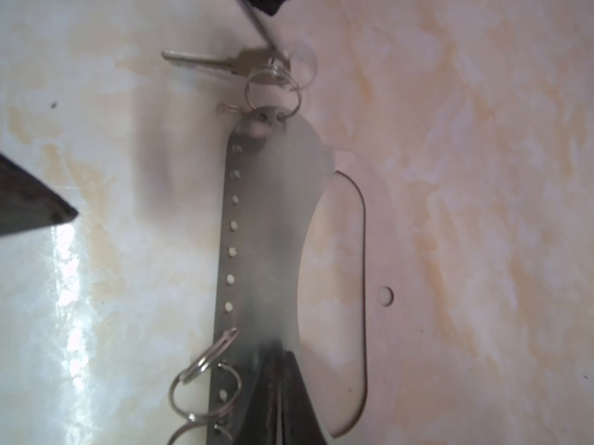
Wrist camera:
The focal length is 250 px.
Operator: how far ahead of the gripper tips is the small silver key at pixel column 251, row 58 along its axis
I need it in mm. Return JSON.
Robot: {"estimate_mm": 64}
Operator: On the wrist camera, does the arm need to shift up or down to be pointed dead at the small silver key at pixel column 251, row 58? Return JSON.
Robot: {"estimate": "up"}
